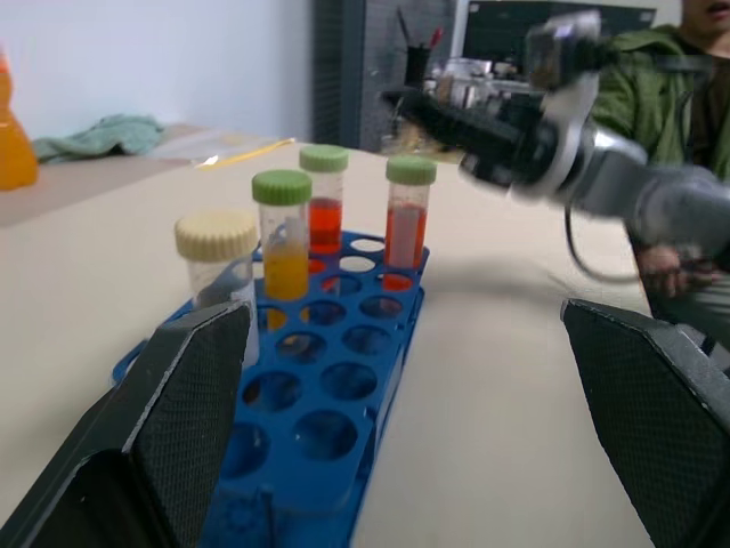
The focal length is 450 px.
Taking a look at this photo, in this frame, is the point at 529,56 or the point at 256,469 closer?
the point at 256,469

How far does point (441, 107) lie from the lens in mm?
301

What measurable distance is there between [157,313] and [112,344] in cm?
4.1

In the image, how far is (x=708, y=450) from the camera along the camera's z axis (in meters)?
0.060

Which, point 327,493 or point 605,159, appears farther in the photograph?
point 605,159

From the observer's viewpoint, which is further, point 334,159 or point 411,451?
point 334,159

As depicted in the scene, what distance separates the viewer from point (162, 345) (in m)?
0.072

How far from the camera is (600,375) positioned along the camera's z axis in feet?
0.283

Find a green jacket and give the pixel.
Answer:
[672,103]

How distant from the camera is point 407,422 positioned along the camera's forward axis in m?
0.252

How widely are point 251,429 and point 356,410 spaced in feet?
0.148

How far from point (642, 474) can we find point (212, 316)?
7.9 centimetres

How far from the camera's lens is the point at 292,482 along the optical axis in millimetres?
165

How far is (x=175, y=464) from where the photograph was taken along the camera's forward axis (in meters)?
0.065

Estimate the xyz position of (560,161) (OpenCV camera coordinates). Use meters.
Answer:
(0.131, -0.078, 0.303)

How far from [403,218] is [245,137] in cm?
61.7

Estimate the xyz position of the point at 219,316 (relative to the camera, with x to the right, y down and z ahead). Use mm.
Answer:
(-28, 8, 86)

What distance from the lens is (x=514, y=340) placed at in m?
0.326
